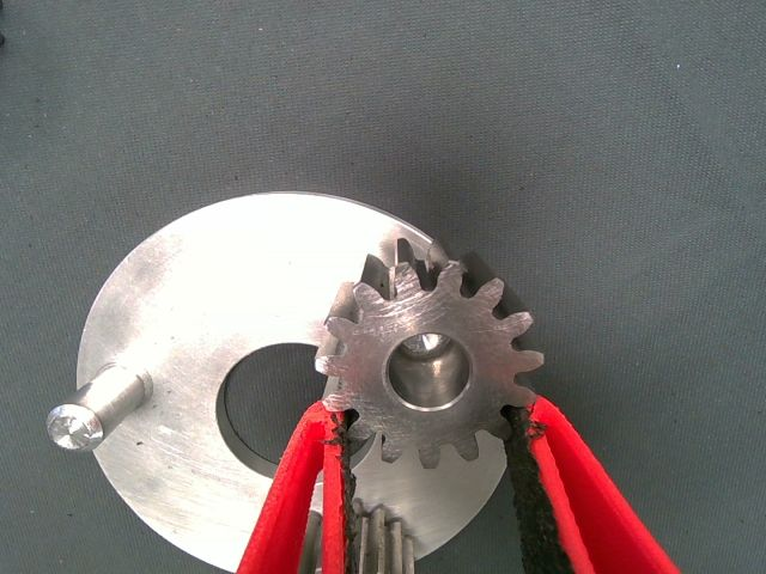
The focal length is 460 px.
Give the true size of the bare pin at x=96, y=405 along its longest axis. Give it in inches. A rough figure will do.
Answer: about 1 inch
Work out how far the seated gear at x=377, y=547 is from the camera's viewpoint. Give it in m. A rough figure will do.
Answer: about 0.14 metres
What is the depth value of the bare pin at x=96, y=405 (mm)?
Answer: about 119 millimetres
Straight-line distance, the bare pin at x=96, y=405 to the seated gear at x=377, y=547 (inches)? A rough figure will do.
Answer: about 4 inches
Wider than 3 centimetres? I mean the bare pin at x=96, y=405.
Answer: no
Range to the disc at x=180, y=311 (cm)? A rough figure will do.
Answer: about 13 centimetres
